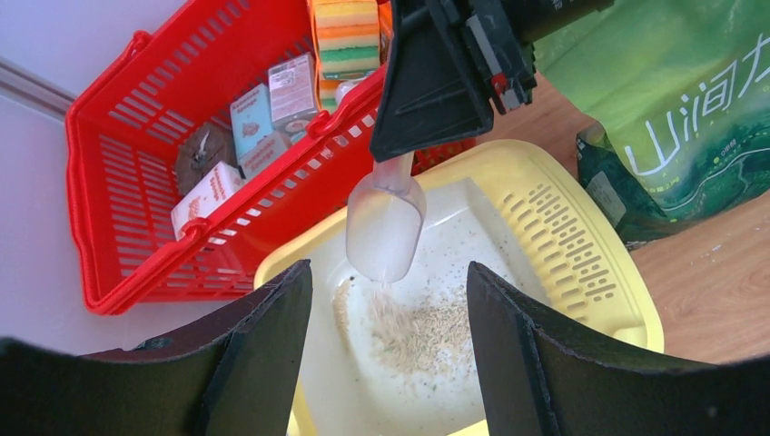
Panning which way, right or left, would be sensible if you want the box seen at x=220, y=183 centred in the shot?
Answer: Left.
Hit the box seen at x=220, y=183 sideways toward the nearest side edge of the frame. Which way is that, right or left?
Answer: Left.
